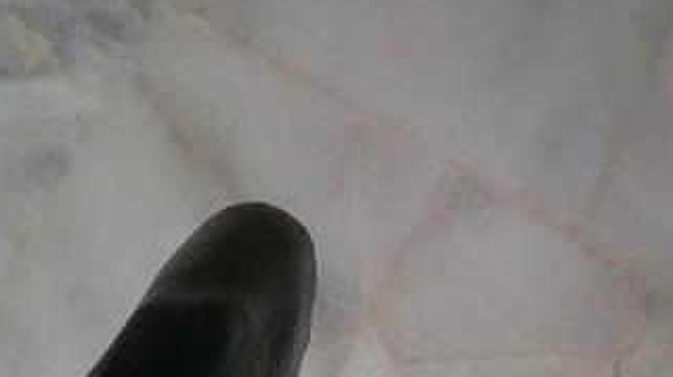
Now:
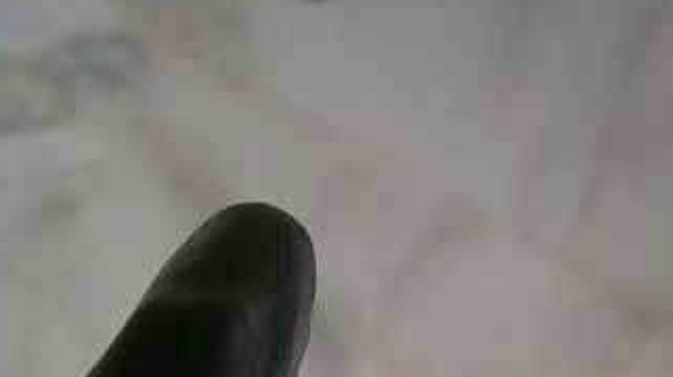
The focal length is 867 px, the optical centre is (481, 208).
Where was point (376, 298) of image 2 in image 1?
[378, 269]
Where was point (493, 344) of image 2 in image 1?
[496, 321]
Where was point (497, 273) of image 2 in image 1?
[505, 250]
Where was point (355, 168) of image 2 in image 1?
[364, 136]
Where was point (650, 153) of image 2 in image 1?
[667, 138]
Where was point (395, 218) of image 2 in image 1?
[402, 189]
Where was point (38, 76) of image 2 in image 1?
[33, 22]
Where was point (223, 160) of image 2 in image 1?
[226, 119]
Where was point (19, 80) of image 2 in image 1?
[13, 26]
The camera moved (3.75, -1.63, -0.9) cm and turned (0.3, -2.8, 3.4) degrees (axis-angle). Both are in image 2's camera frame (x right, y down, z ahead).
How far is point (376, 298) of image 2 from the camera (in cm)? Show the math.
Same point in image 1: (378, 269)
Lens distortion: small
With the camera's turn undone = (378, 269) rotated by (-0.3, 2.8, -3.4) degrees = (425, 278)
Shift in x = 425 - 376 = 49 px
Pixels from centre = 425 - 481 = -56 px
Depth = (focal length * move right - pixels from centre * move ahead) / shift = (867 * 3.75 - (-56) * (-0.9)) / 49 = (3251.25 - 50.4) / 49 = 3200.85 / 49 = 65.3 cm
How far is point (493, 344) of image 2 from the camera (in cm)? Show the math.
Same point in image 1: (496, 321)
Lens distortion: small
With the camera's turn undone = (496, 321) rotated by (-0.3, 2.8, -3.4) degrees = (545, 324)
Shift in x = 545 - 493 = 52 px
Pixels from centre = 545 - 481 = 64 px
Depth = (focal length * move right - pixels from centre * move ahead) / shift = (867 * 3.75 - 64 * (-0.9)) / 52 = (3251.25 - (-57.6)) / 52 = 3308.85 / 52 = 63.6 cm
